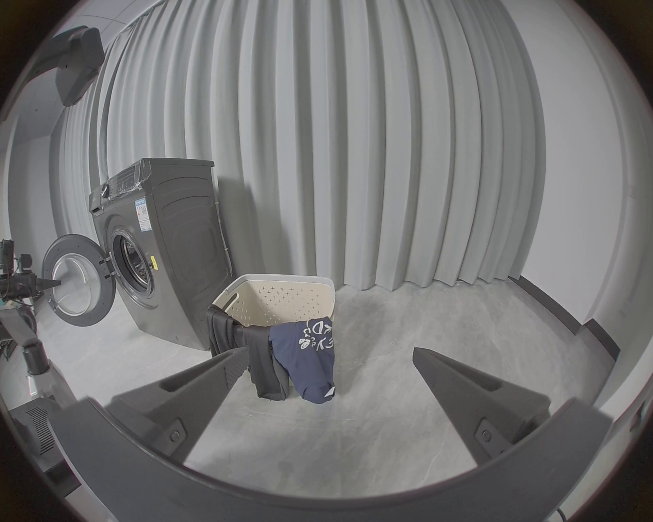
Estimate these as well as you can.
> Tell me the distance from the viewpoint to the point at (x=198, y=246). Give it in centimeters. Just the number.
66.5
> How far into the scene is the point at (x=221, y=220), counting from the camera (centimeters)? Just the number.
95.5
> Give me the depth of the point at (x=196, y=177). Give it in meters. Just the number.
0.607
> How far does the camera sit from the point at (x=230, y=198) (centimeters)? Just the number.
91.8
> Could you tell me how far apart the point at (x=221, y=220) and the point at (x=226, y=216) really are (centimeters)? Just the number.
3.9
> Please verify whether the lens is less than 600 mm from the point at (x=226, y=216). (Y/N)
N
